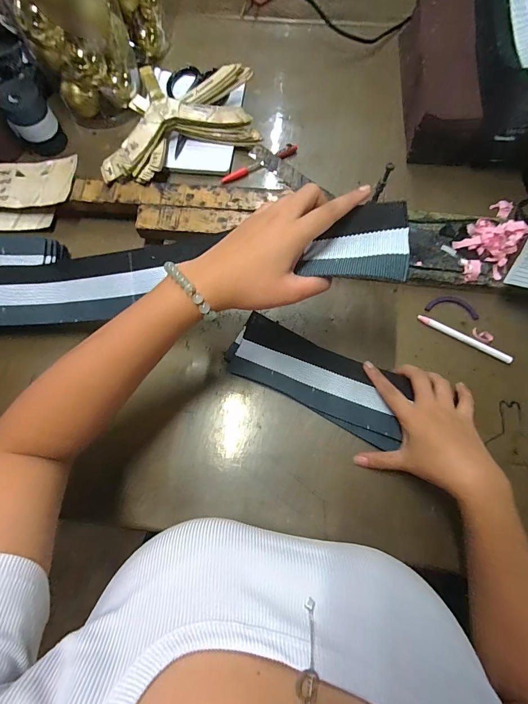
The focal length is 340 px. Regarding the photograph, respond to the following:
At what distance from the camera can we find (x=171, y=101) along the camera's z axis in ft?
1.662

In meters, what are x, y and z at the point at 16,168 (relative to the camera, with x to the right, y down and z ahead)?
(-0.371, -0.275, 0.507)

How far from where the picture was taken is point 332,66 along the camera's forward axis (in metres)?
0.592

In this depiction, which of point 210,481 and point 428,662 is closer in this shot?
point 428,662

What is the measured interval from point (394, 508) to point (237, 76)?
0.645 metres

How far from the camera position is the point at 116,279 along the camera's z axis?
38.4 cm

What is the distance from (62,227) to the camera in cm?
49.5

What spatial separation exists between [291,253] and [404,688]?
273mm

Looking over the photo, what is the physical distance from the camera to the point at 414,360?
43.6cm

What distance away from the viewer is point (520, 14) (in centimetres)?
47.2

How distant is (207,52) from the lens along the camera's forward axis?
2.026 feet

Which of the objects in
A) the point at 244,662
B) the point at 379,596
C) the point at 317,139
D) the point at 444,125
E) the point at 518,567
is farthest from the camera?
the point at 317,139

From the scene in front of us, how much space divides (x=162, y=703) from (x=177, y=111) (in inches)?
24.87

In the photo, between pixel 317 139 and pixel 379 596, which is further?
pixel 317 139

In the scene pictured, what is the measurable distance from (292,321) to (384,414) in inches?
6.43

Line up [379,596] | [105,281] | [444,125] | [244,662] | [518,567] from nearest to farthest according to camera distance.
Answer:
[244,662] < [379,596] < [518,567] < [105,281] < [444,125]

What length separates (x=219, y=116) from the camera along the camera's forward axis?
0.512 m

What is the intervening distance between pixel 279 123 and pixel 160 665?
65.5 cm

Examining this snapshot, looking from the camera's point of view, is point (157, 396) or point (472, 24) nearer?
point (157, 396)

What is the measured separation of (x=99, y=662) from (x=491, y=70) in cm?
72.3

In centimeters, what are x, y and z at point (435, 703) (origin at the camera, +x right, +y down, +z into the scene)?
(8.8, 18.1, 17.4)

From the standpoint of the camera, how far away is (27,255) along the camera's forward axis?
0.448m

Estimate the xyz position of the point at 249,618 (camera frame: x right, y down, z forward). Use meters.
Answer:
(-0.008, 0.155, 0.198)
